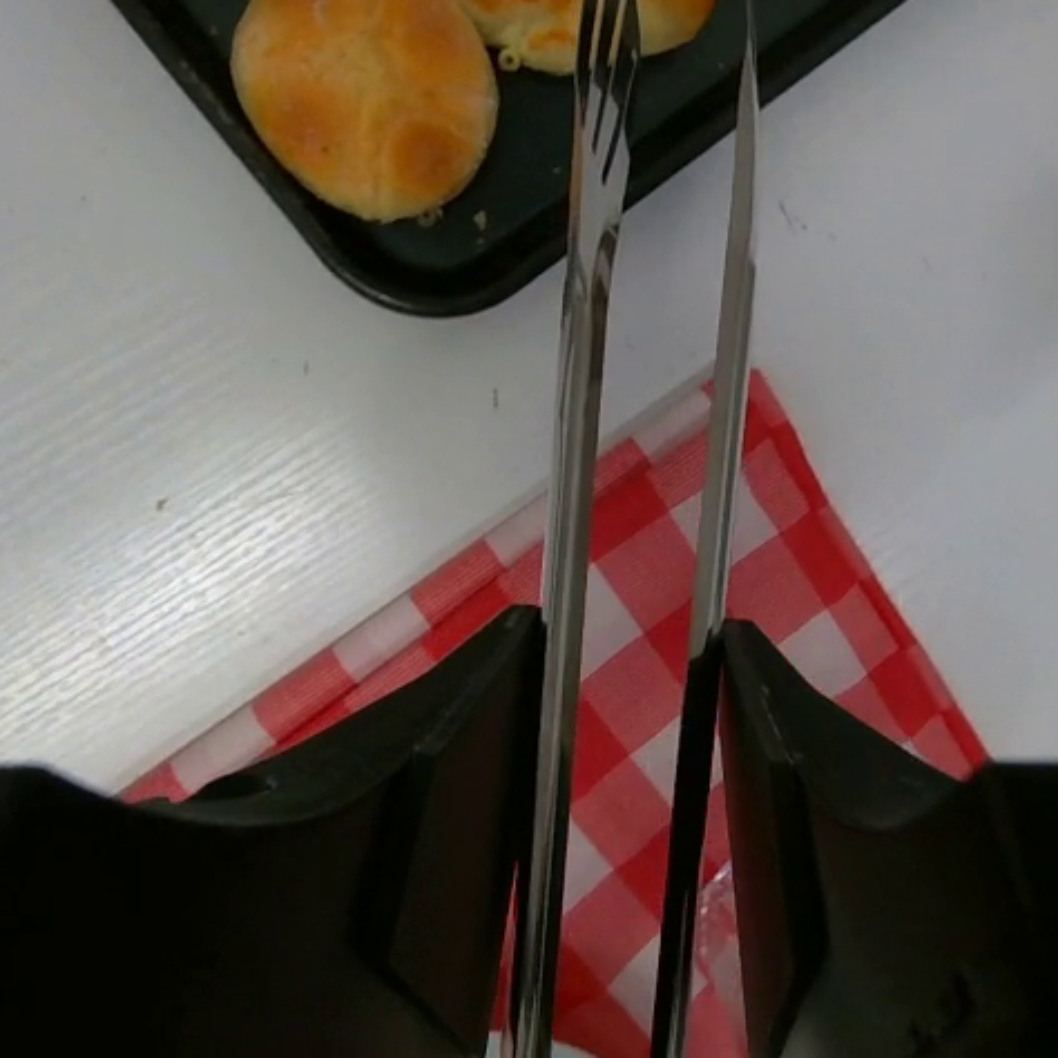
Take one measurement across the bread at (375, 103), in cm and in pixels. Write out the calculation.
Real span ≈ 6.5 cm
Edge pixels: (242, 103), (496, 103)
Span in pixels = 496 - 242 = 254 px
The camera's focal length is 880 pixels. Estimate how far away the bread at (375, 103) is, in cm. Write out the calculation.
Distance from the camera = focal length · real span / span in pixels = 880 · 6.5 / 254 = 22.5 cm
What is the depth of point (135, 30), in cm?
21.9
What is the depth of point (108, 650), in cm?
25.7
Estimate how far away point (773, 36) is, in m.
0.285
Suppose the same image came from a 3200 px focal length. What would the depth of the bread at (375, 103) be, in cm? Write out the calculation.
Distance from the camera = focal length · real span / span in pixels = 3200 · 6.5 / 254 = 81.9 cm
